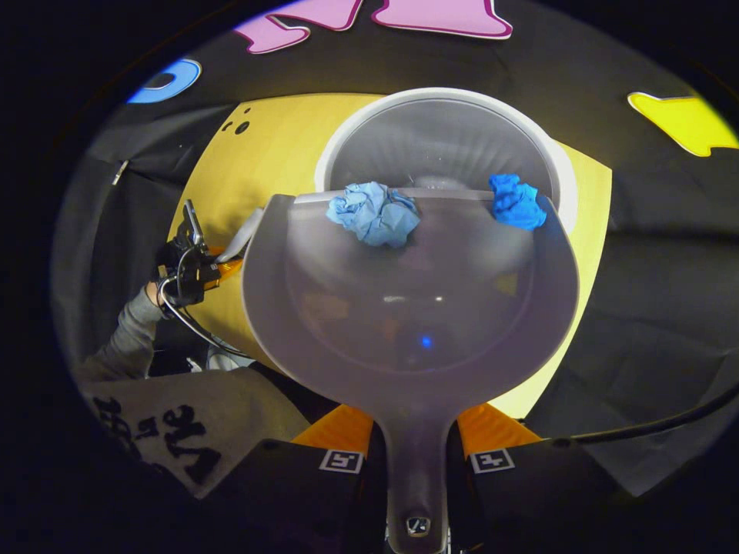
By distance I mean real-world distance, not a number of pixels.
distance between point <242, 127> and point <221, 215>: 332 mm
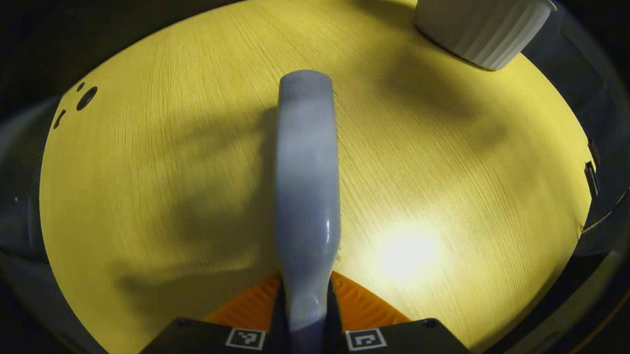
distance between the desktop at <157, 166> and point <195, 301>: 140 mm
